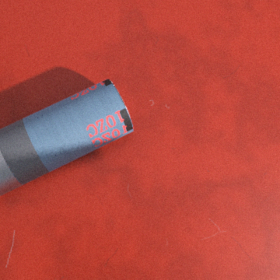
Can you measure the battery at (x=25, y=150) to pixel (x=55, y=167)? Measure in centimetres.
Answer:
1.3 cm
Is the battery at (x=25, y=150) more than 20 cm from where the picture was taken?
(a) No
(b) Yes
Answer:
(a)
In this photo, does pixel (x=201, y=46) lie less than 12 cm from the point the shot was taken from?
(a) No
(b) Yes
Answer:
(a)
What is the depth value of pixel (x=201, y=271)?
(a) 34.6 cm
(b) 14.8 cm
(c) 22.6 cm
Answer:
(b)
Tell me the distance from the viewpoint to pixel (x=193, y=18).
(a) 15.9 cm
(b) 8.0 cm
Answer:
(a)
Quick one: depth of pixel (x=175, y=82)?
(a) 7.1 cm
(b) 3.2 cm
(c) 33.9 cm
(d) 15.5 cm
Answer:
(d)
